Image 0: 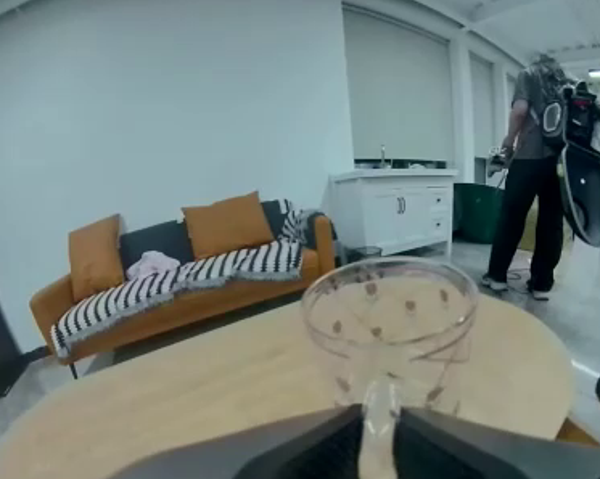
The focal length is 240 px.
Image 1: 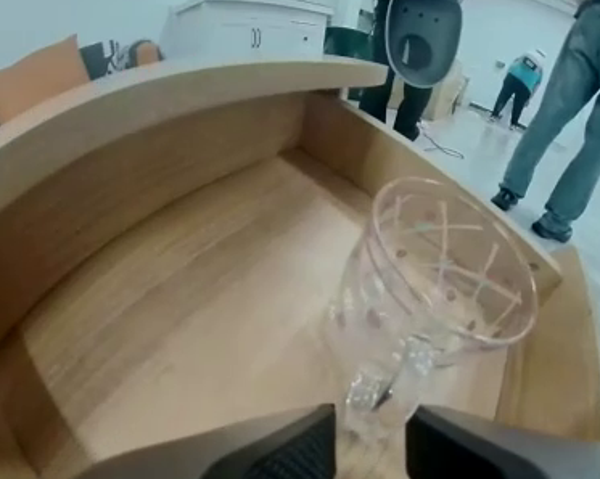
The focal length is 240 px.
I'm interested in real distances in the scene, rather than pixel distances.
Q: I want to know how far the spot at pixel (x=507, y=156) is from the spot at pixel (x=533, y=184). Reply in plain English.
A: About 53 centimeters apart.
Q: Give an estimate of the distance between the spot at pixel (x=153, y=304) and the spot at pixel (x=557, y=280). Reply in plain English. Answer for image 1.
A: It comes to 31 centimeters.
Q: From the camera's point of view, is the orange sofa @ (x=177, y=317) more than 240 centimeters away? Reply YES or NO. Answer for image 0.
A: NO
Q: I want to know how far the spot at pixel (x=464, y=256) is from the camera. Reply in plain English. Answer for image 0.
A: 195 centimeters or so.
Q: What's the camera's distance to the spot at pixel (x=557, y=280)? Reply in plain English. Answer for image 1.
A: It's roughly 13 centimeters from the lens.
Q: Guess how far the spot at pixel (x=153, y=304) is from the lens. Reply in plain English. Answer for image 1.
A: 14 centimeters.
